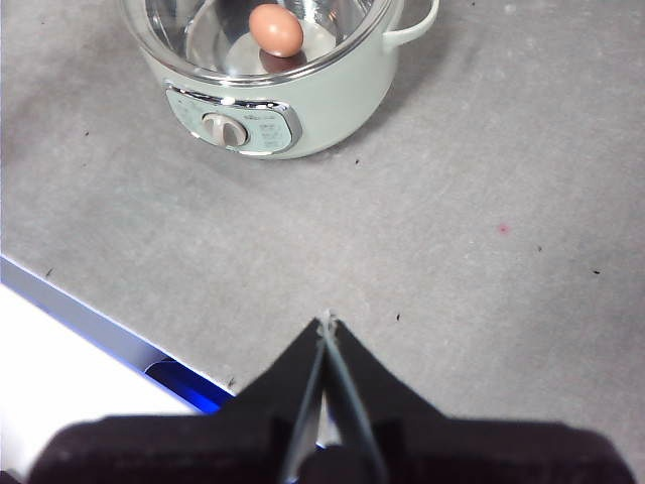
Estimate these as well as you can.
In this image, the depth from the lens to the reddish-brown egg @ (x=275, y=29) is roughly 42.1 centimetres.
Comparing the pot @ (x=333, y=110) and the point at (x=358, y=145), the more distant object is the point at (x=358, y=145).
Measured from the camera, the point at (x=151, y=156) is 48.7 centimetres away.
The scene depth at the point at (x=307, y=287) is 43.2 centimetres.
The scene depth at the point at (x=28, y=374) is 44.1 centimetres.
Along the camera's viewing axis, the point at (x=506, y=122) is 47.1 centimetres out.
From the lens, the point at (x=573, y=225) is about 43.2 centimetres away.
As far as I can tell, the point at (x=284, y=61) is 45.0 centimetres from the camera.
